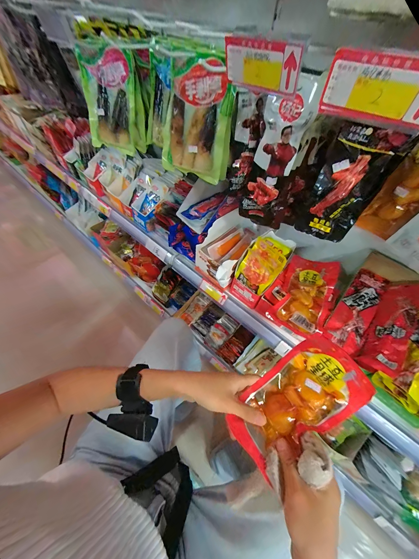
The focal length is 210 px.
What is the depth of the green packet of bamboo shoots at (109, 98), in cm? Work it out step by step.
Opposite edges: (102, 40), (123, 152)
Actual size ≈ 28.6 cm
Size in the image = √((123 - 102)² + (152 - 40)²) = 114 px
Depth = focal length · actual size / size in the image = 210 · 28.6 / 114 = 52.7 cm
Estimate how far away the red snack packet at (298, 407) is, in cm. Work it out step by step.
Opposite edges: (246, 451), (350, 356)
Actual size ≈ 21.2 cm
Size in the image = √((350 - 246)² + (451 - 356)²) = 141 px
Depth = focal length · actual size / size in the image = 210 · 21.2 / 141 = 31.6 cm
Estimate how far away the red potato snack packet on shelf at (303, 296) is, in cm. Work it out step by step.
Opposite edges: (334, 261), (295, 334)
Actual size ≈ 19.7 cm
Size in the image = √((334 - 295)² + (334 - 261)²) = 83 px
Depth = focal length · actual size / size in the image = 210 · 19.7 / 83 = 49.8 cm
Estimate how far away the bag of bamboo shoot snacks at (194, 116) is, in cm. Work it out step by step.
Opposite edges: (214, 50), (200, 178)
Actual size ≈ 27.1 cm
Size in the image = √((214 - 200)² + (178 - 50)²) = 129 px
Depth = focal length · actual size / size in the image = 210 · 27.1 / 129 = 44.1 cm
